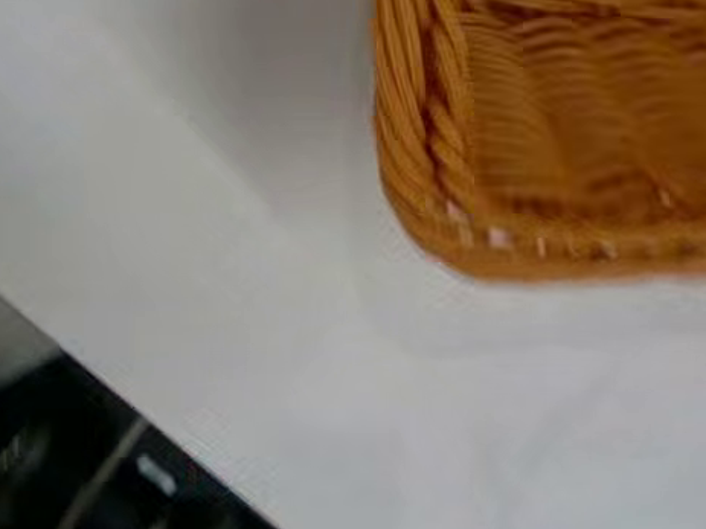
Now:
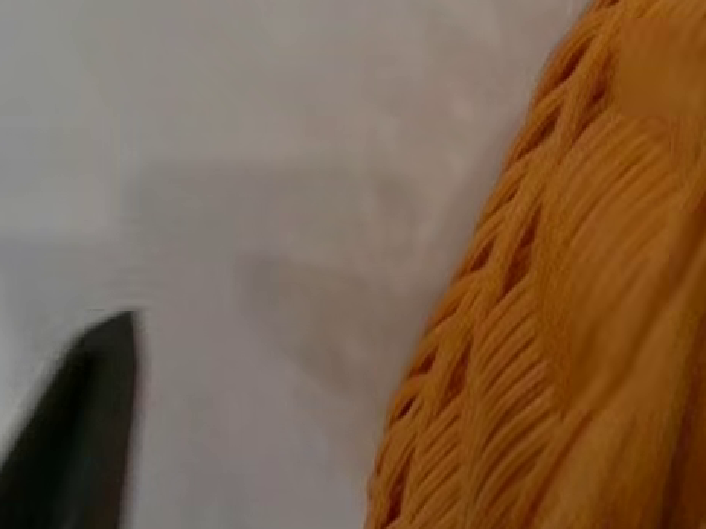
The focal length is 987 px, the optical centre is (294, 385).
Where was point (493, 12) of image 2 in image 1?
out of view
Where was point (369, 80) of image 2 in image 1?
out of view
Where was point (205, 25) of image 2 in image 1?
out of view
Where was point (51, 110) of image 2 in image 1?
out of view
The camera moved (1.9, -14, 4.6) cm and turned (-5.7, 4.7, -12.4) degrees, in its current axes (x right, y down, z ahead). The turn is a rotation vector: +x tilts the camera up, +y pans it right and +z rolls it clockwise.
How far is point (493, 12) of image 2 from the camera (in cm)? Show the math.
Same point in image 1: out of view, so can't triangulate
Depth by eye ~ 12.9 cm
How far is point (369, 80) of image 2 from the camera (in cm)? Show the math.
Same point in image 1: out of view, so can't triangulate
Depth by eye ~ 13.1 cm
